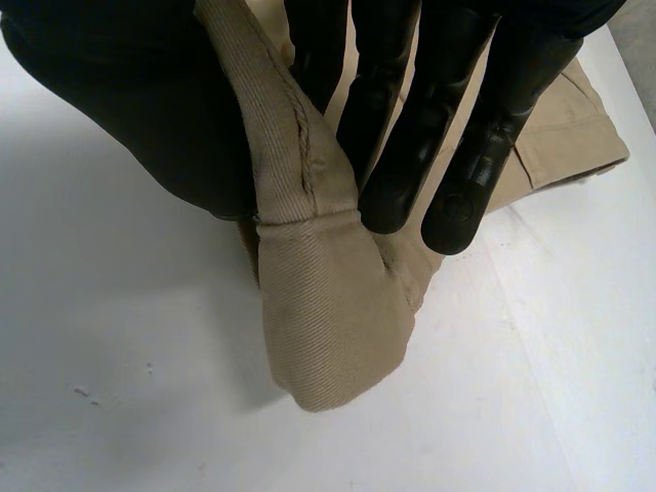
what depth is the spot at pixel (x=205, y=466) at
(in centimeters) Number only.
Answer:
11.6
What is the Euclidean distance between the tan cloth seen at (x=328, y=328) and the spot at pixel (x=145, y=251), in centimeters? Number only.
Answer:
6.4
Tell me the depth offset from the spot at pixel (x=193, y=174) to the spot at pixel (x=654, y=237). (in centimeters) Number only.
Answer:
32.8
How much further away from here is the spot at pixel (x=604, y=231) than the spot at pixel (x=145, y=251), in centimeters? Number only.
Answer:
21.6
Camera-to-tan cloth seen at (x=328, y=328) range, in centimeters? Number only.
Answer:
10.1
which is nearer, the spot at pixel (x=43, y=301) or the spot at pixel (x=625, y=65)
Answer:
spot at pixel (x=43, y=301)
